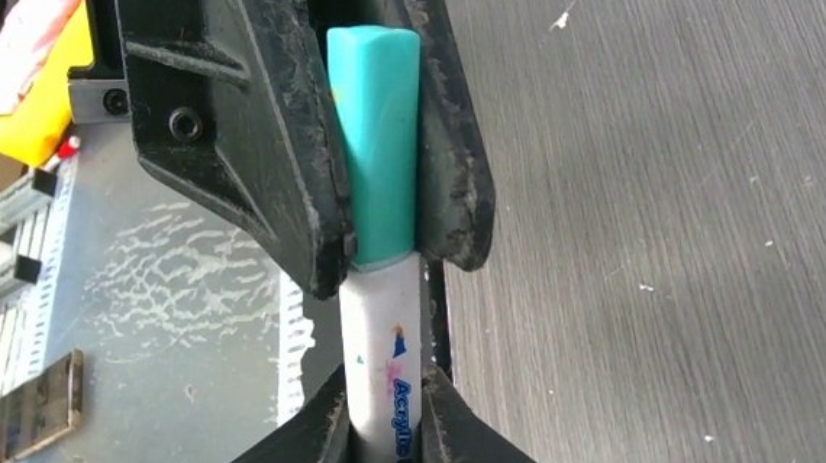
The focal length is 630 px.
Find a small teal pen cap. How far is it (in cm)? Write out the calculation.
Pixel: (373, 52)
Edge pixels: (373, 26), (373, 266)
Size in pixels = 266 − 26 = 240 px
True size ≈ 3.2 cm
Distance from the camera = focal length × true size ÷ size in pixels = 630 × 3.2 ÷ 240 = 8.4 cm
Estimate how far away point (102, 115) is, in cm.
13.7
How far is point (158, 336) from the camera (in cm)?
53.7
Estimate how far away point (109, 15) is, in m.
0.14
